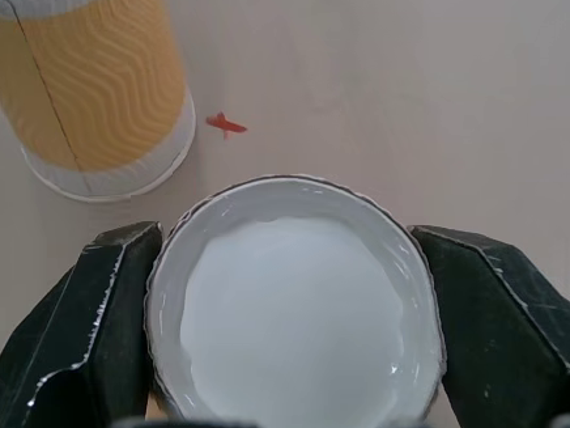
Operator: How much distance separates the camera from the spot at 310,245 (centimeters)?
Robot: 9.2 cm
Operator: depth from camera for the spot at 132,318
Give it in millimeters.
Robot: 78 mm
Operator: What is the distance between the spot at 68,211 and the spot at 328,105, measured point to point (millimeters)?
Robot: 109 mm
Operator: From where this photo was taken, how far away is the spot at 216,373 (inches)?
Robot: 3.2 in
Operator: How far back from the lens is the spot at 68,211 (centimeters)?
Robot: 17.9 cm
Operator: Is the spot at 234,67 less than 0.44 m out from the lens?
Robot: yes
